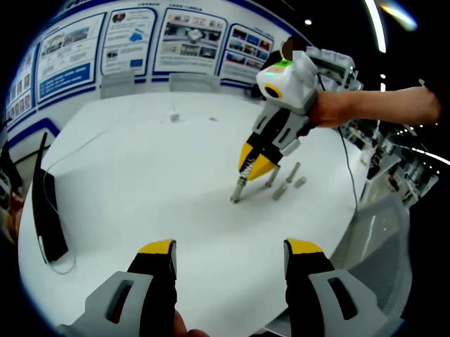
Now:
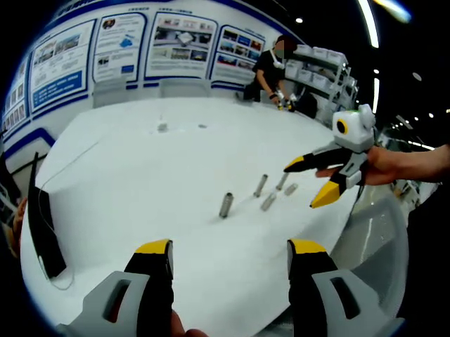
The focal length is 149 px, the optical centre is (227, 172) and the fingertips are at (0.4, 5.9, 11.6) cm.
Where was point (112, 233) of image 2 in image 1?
[116, 217]
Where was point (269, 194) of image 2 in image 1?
[280, 185]
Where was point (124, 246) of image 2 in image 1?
[128, 231]
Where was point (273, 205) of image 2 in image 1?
[283, 196]
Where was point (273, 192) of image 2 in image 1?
[284, 183]
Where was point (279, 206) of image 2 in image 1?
[289, 197]
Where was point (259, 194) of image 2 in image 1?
[270, 185]
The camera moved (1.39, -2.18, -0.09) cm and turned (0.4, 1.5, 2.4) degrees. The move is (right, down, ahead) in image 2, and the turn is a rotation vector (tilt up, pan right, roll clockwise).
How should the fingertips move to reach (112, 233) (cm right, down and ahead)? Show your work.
Same point in image 1: (116, 217)
Lens distortion: too large to triangulate
Depth by eye ≈ 18.3 cm
Right of the camera ≈ -19.8 cm
Down from the camera ≈ 10.6 cm
From the fingertips = (right, down, depth) − fingertips = (-19.8, 10.6, 18.3) − (0.4, 5.9, 11.6) = (-20.2, 4.7, 6.7) cm
If I closed now, would that point be between the fingertips? no
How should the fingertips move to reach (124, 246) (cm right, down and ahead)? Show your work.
Same point in image 1: (128, 231)
Lens distortion: too large to triangulate
Depth by eye ≈ 17.5 cm
Right of the camera ≈ -16.6 cm
Down from the camera ≈ 12.0 cm
From the fingertips = (right, down, depth) − fingertips = (-16.6, 12.0, 17.5) − (0.4, 5.9, 11.6) = (-17.0, 6.1, 5.9) cm
If I closed now, would that point be between the fingertips? no
